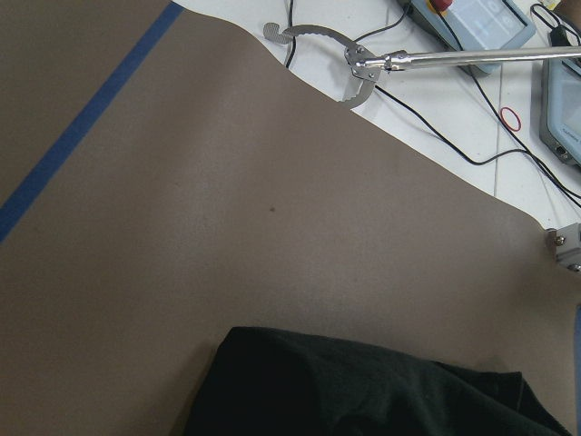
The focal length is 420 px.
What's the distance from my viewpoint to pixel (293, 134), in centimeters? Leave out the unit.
30.1
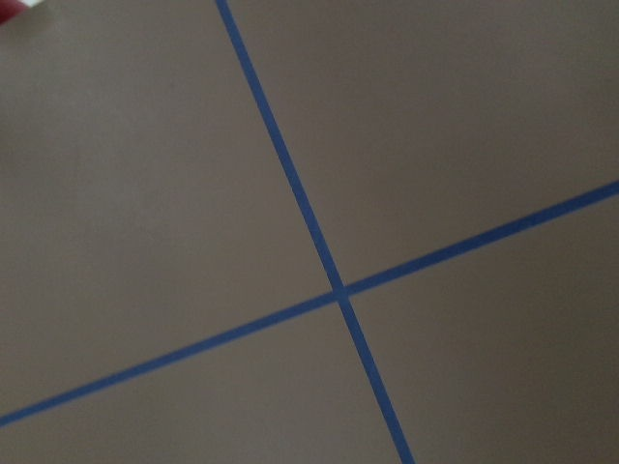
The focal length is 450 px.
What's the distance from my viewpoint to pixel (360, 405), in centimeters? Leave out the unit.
37.7
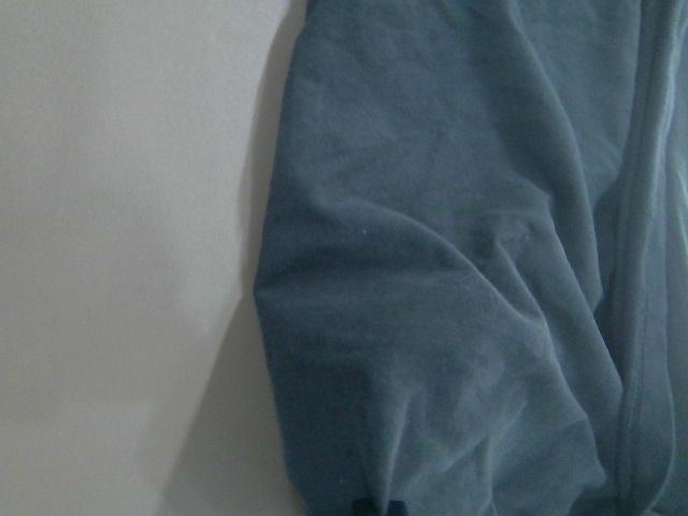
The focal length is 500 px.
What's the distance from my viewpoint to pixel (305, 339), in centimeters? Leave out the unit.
16.4
